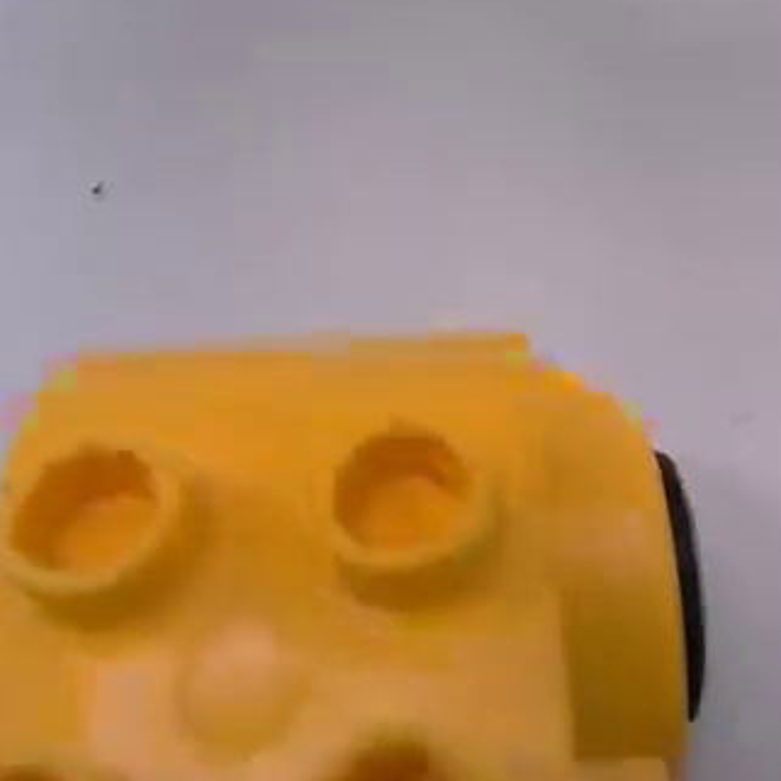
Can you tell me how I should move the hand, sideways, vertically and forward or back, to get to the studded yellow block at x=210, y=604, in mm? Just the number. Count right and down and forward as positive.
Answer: -21, -24, -20
